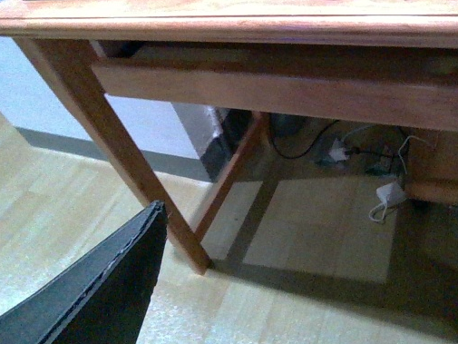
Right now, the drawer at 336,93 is 22.4cm from the gripper tips.
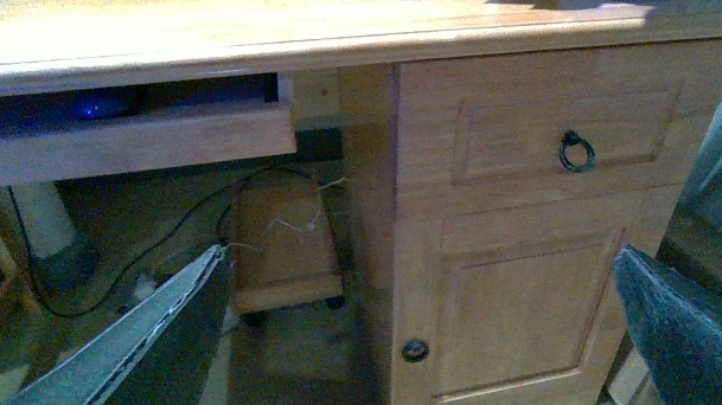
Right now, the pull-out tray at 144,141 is 35.8cm from the gripper tips.
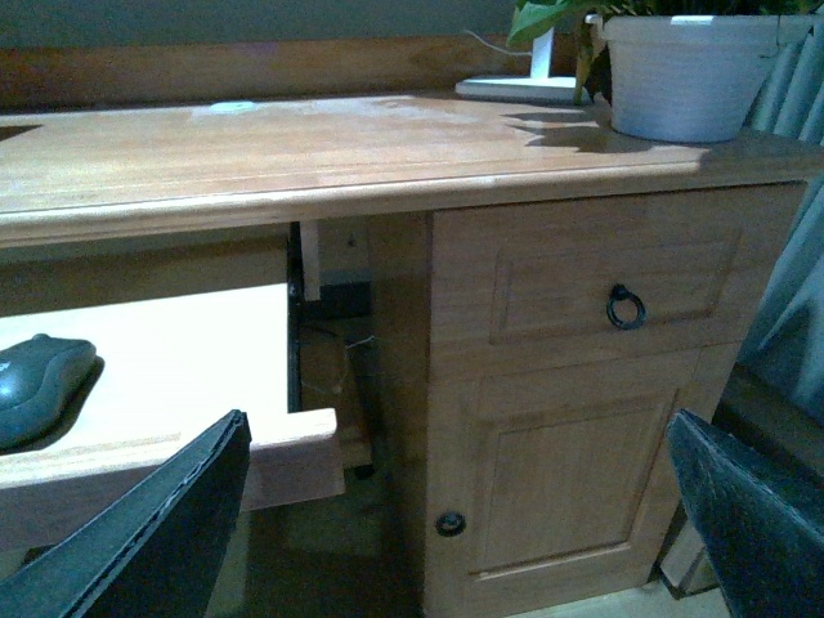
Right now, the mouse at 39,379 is 25.8cm from the gripper tips.
